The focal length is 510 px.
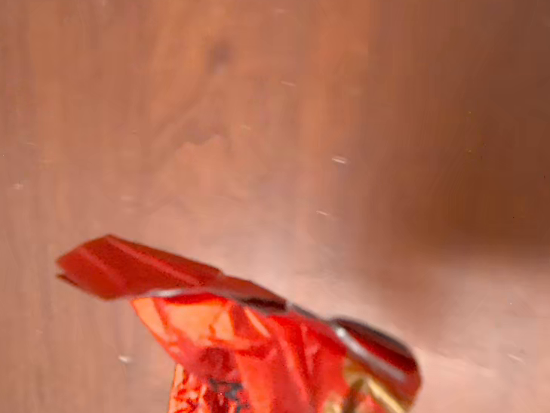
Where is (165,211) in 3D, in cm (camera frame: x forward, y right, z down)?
(19.9, -4.1, 0.2)

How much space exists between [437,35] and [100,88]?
0.13 metres

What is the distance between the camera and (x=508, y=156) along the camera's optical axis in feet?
0.48

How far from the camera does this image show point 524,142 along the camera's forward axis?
14.4 cm

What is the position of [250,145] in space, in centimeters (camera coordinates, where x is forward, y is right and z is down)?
(18.0, -0.8, -2.0)

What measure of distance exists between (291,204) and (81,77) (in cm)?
9.5

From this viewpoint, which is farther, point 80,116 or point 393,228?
point 80,116

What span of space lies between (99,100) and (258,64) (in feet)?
0.22

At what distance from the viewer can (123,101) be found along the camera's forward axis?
0.651 ft

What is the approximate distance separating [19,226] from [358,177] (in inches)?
6.00

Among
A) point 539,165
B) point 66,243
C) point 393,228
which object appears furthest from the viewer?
point 66,243

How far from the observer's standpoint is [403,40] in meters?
0.15

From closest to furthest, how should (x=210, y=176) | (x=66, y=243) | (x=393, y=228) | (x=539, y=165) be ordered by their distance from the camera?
(x=539, y=165)
(x=393, y=228)
(x=210, y=176)
(x=66, y=243)

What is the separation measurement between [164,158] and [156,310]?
106 mm

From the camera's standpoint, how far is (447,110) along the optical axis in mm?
151

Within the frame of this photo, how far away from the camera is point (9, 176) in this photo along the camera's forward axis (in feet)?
0.75

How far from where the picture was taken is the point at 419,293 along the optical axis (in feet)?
0.54

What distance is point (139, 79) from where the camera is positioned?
194 mm

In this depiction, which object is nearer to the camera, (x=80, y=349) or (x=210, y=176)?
(x=210, y=176)

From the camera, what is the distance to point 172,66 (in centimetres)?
18.8

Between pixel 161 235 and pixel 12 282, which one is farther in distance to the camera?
pixel 12 282

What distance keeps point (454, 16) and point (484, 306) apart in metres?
0.08

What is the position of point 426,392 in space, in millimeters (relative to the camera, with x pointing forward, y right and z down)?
(167, 52, 59)
